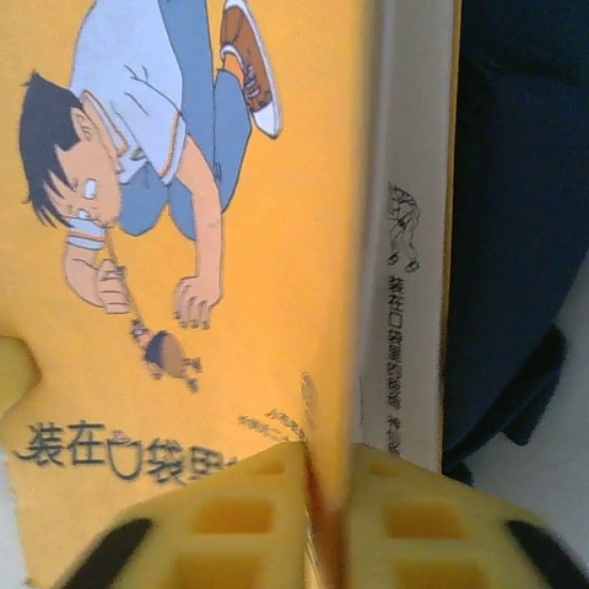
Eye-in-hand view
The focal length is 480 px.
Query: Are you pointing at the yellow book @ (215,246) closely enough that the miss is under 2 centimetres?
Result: No
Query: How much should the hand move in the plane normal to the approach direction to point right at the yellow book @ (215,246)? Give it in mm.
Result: left: 23, then up: 37
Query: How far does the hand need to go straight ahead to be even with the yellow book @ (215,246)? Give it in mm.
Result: 24
